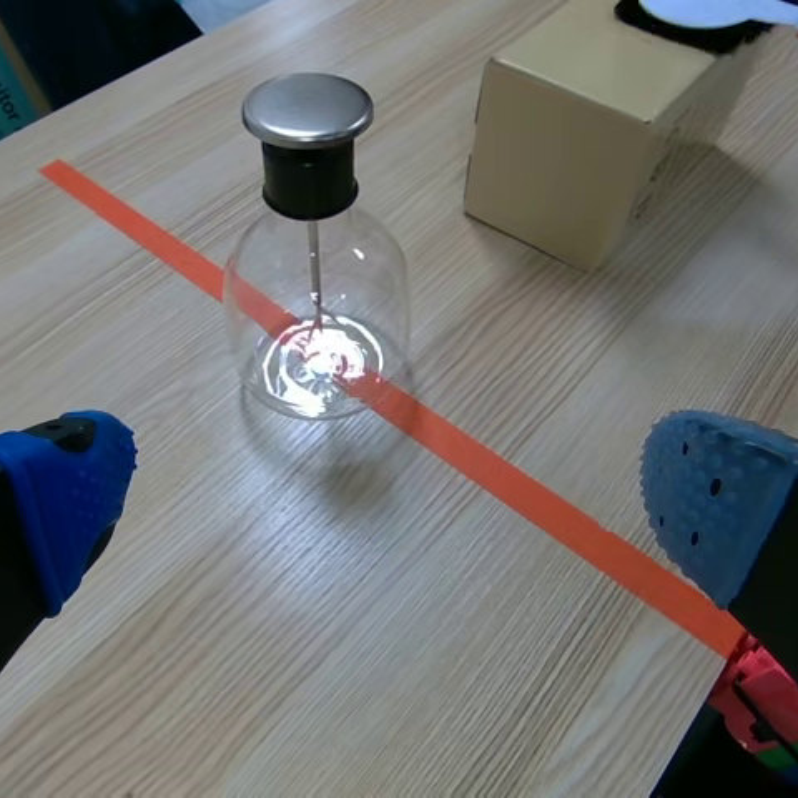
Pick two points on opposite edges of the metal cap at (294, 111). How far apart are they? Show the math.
Physical size ≈ 4.8 cm
Endpoints: (243, 111), (373, 111)
Apparent size = 373 − 243 = 130 px
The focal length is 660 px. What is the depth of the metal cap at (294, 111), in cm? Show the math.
Depth = focal length × physical size / apparent size = 660 × 4.8 / 130 = 24.4 cm
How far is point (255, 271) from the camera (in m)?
0.292
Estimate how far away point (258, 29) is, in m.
0.596
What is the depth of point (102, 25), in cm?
59.8
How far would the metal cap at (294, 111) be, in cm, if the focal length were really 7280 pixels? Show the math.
Depth = focal length × physical size / apparent size = 7280 × 4.8 / 130 = 268.8 cm
